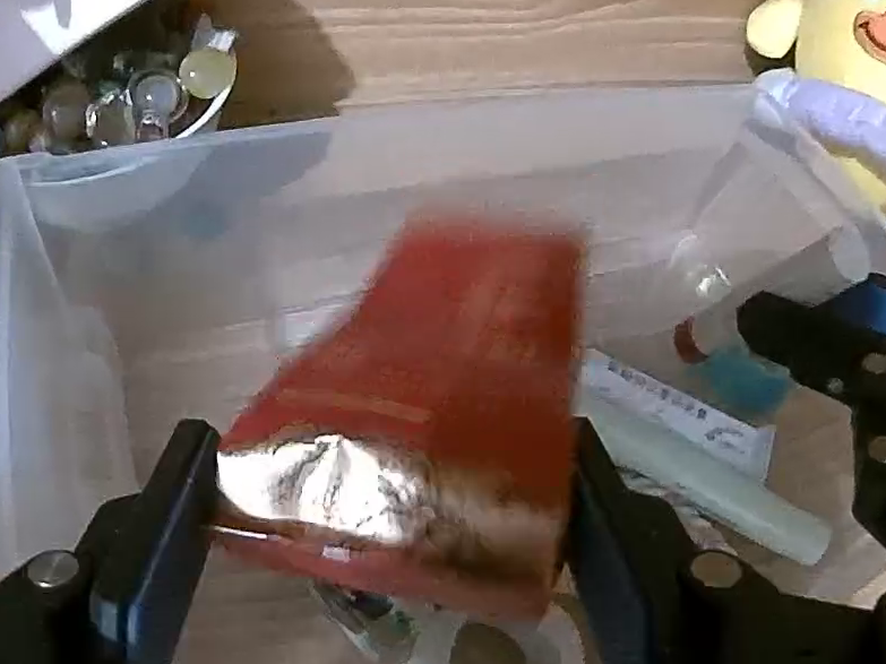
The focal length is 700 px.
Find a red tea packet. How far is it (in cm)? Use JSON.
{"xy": [409, 458], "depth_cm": 9.9}
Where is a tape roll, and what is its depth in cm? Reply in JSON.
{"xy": [553, 643], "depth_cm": 13.9}
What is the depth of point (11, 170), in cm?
15.5
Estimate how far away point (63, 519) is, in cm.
12.5
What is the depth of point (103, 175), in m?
0.164
